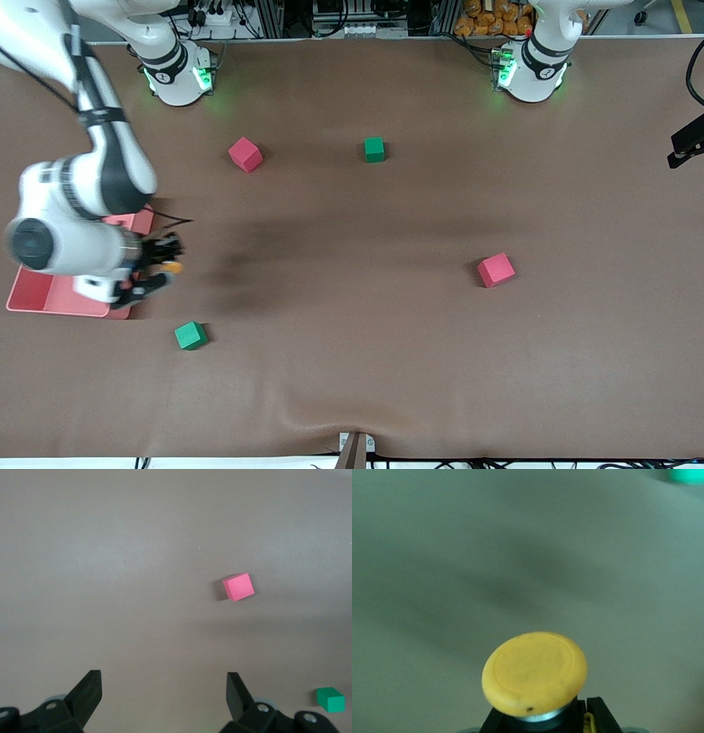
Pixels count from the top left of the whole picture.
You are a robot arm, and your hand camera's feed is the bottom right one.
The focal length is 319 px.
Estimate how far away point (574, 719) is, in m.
0.14
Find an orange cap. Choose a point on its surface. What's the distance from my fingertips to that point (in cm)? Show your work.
Where the fingertips would meet: at (552, 710), depth ≈ 16.4 cm
Orange cap: at (535, 672), depth ≈ 12.8 cm
Ahead = object depth - fingertip depth = 12.8 - 16.4 = -3.6 cm
Right of the fingertips ≈ -0.4 cm
Down from the fingertips ≈ -2.8 cm
Distance = √(ahead² + right² + down²) = √((-3.6)² + (-0.4)² + (-2.8)²) = 4.6 cm
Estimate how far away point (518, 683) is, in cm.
12.4
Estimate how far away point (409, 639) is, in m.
0.38
